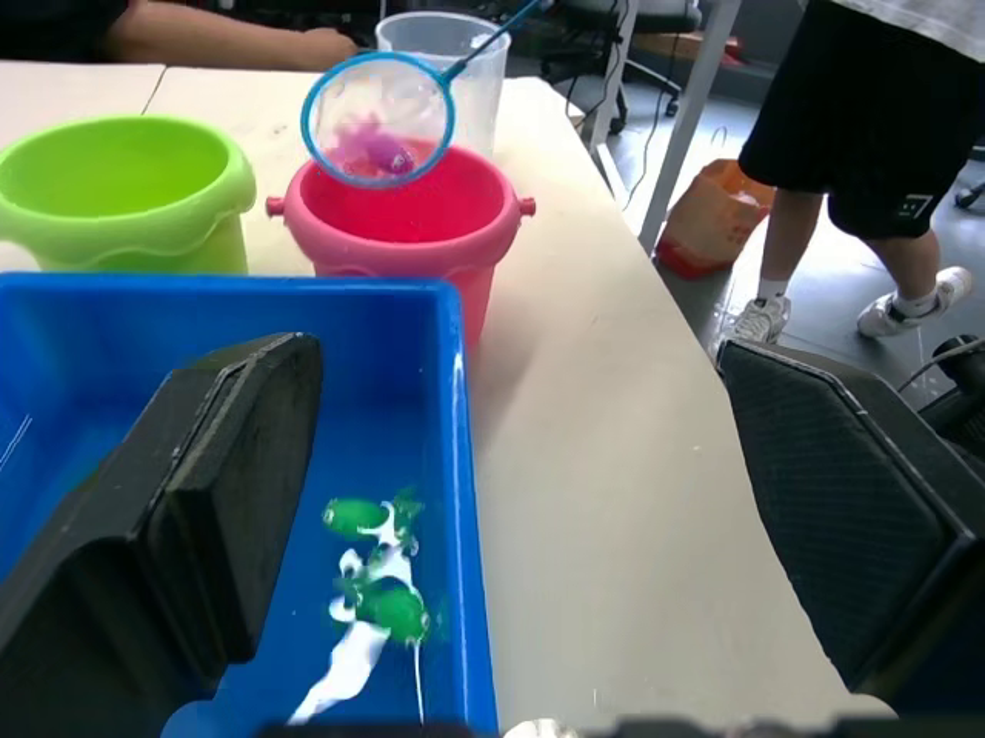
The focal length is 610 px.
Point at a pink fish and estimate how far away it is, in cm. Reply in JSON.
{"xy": [360, 142], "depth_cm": 29.9}
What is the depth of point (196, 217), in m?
0.290
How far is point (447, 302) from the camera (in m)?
0.264
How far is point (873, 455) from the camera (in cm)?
6.4
